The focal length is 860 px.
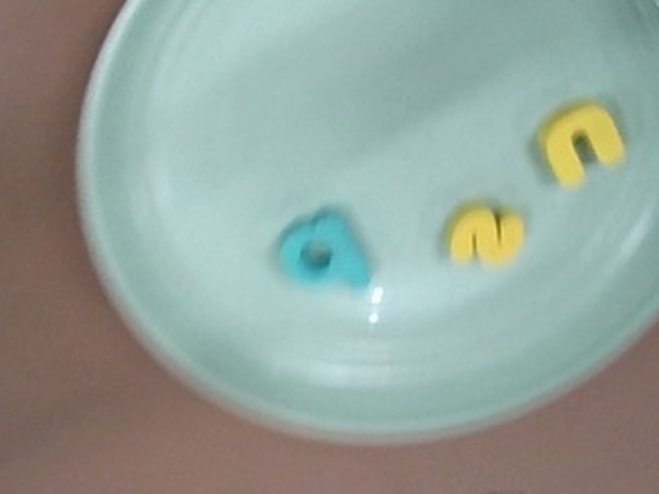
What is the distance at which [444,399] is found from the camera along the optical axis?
0.317 m

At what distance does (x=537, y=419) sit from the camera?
354 mm

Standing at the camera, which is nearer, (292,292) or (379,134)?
(379,134)

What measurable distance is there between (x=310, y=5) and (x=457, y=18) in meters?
0.045

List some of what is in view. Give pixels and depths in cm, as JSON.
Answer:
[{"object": "green plate", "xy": [317, 41], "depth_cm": 25.7}]

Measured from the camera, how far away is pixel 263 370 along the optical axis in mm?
307

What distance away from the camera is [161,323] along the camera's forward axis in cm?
28.4

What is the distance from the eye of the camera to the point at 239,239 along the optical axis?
28.8cm

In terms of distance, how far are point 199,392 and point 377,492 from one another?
92 mm

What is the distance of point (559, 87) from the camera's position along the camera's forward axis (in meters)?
0.272

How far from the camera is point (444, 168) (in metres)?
0.283

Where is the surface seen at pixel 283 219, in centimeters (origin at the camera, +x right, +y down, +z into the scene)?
(-1.5, -0.9, 28.7)

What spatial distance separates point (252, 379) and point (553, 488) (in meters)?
0.152

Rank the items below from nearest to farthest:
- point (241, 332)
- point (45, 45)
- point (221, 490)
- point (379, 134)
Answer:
1. point (45, 45)
2. point (379, 134)
3. point (241, 332)
4. point (221, 490)

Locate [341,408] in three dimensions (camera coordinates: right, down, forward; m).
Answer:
(0.004, 0.058, 0.315)

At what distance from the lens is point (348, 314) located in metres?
0.309

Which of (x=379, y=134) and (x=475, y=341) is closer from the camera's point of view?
(x=379, y=134)

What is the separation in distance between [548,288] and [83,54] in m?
0.176
